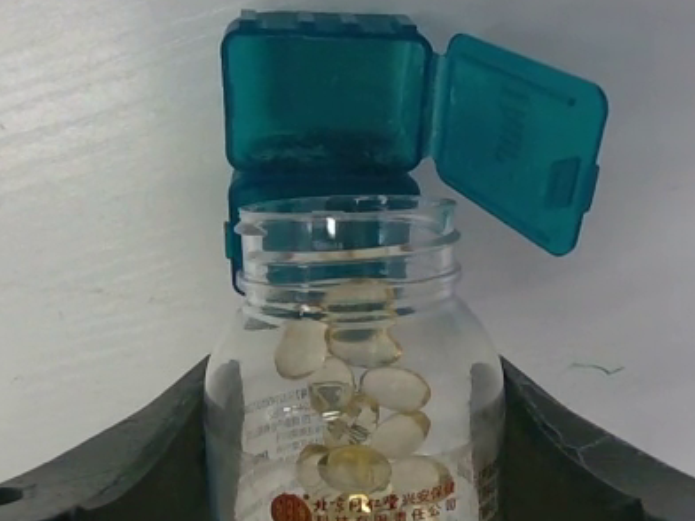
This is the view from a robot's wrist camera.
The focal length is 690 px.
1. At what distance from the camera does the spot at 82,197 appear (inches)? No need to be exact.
approx. 6 inches
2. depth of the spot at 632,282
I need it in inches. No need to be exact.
approx. 7 inches
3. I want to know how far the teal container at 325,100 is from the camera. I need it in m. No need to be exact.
approx. 0.13 meters
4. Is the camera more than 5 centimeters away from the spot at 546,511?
yes
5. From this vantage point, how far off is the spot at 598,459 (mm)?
approx. 87 millimeters
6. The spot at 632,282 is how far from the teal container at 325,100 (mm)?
approx. 105 millimeters
